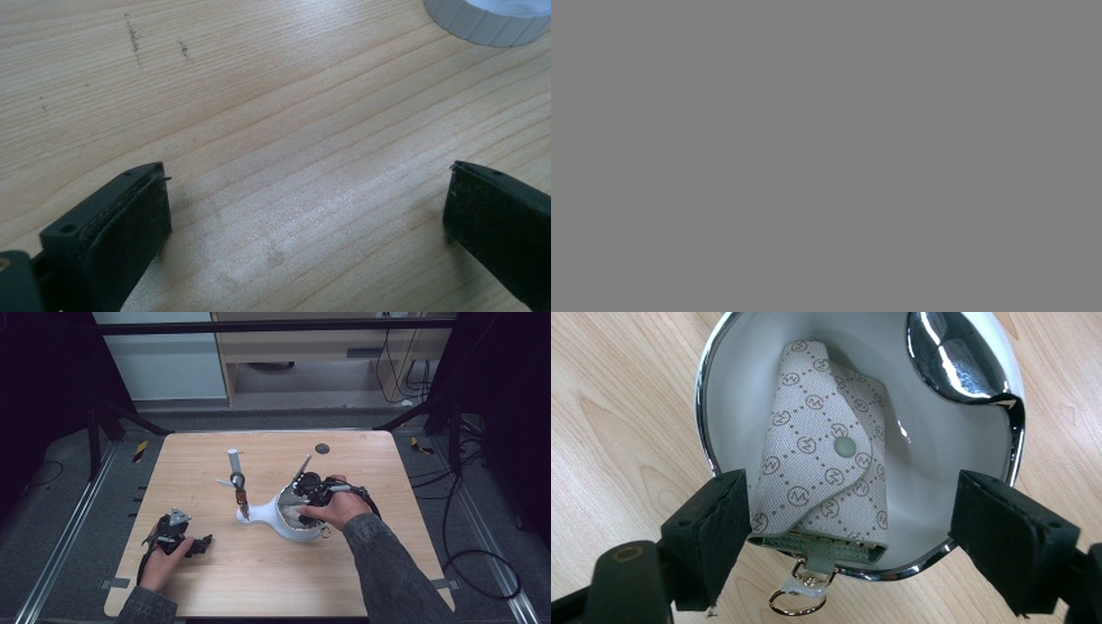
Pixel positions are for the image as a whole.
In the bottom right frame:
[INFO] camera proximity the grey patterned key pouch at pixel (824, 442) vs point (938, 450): the grey patterned key pouch at pixel (824, 442)
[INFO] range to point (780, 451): 100 millimeters
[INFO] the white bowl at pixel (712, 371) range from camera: 109 millimeters
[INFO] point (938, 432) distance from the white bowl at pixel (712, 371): 102 millimeters
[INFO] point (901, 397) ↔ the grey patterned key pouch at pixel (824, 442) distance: 79 millimeters
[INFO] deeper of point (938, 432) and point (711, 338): point (938, 432)
